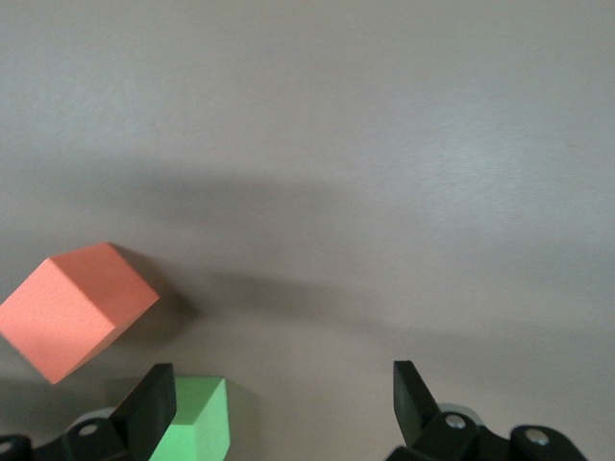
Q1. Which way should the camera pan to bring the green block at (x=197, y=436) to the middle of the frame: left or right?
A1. left

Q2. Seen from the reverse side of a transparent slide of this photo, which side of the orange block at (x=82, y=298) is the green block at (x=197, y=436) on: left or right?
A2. left

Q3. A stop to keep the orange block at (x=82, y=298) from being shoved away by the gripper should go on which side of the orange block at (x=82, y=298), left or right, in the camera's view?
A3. left

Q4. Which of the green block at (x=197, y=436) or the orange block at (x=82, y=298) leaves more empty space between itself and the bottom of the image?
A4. the orange block

